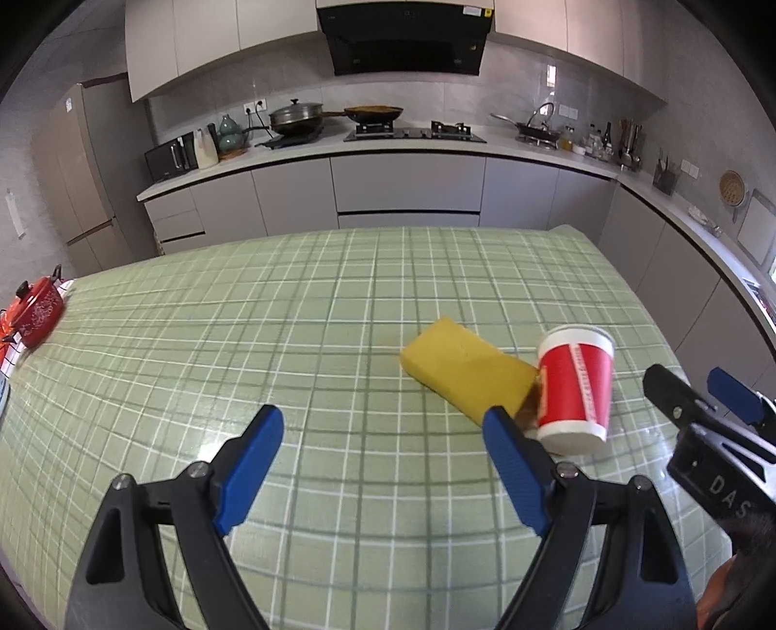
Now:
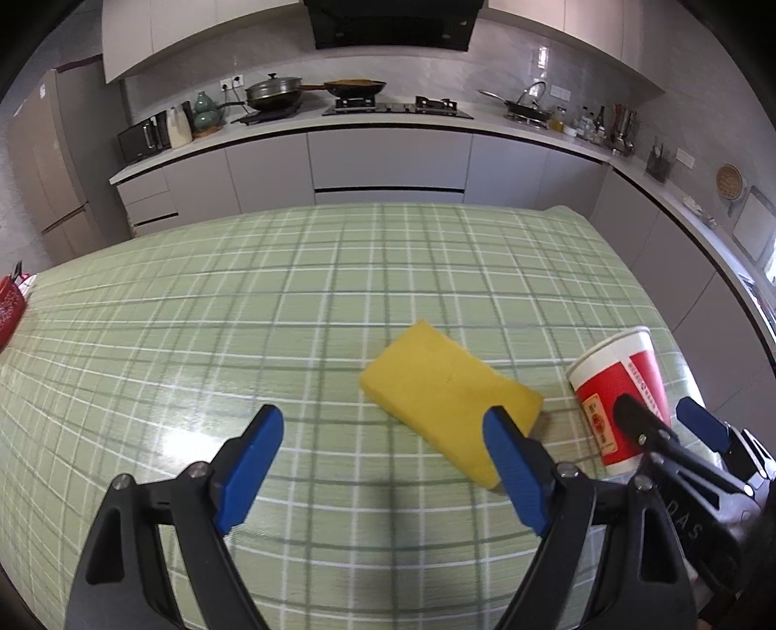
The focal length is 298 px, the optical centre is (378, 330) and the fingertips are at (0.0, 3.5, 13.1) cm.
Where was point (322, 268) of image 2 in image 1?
[363, 280]
